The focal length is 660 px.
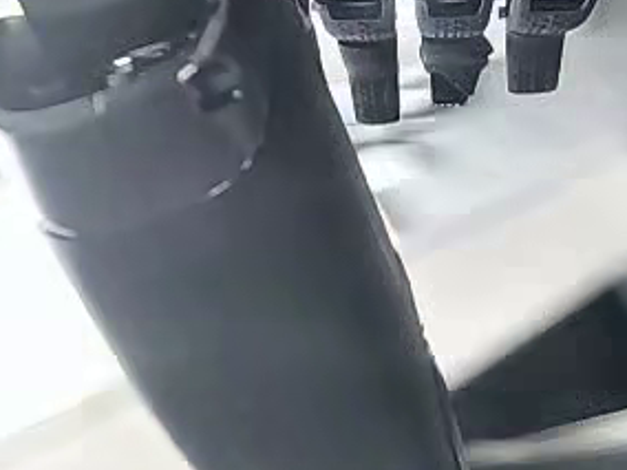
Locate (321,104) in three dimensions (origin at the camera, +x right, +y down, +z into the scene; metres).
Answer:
(0.001, -0.014, 0.069)

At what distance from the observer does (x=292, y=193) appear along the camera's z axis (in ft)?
0.22

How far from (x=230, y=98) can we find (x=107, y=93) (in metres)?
0.01

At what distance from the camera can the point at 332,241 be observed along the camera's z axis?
0.07 meters

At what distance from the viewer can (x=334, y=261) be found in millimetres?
72

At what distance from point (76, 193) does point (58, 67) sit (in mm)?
11

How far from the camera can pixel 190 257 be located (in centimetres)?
6.6

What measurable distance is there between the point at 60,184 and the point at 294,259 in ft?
0.08

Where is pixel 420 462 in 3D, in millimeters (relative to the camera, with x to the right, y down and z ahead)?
(14, 30, 91)

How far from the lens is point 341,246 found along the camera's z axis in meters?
0.07

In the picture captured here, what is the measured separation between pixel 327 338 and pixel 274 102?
0.091 ft

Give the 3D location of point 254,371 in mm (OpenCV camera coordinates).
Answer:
(-6, 15, 75)

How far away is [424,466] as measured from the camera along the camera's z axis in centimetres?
9.2

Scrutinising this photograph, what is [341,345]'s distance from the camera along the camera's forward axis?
7.7 centimetres

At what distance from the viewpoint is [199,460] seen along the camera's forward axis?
8.2 centimetres

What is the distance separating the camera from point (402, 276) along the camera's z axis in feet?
0.28
